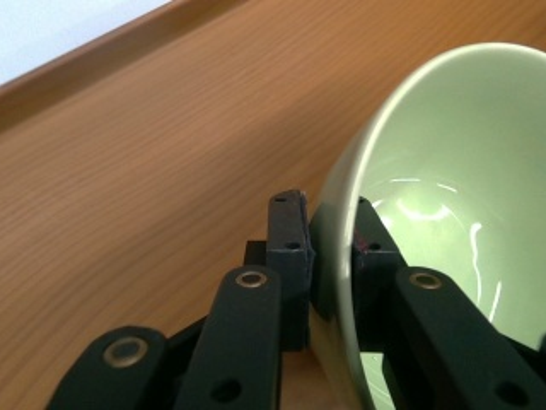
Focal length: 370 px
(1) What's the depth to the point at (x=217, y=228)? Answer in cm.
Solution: The point at (x=217, y=228) appears at a camera distance of 13.8 cm.
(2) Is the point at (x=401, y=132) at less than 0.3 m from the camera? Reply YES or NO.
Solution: YES
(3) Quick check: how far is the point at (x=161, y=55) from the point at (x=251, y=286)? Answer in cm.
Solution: From the point at (x=161, y=55) to the point at (x=251, y=286) it is 11.4 cm.
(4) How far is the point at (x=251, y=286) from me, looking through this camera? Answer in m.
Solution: The distance between the lens and the point at (x=251, y=286) is 0.070 m.
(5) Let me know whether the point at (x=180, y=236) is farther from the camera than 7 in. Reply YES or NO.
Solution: NO
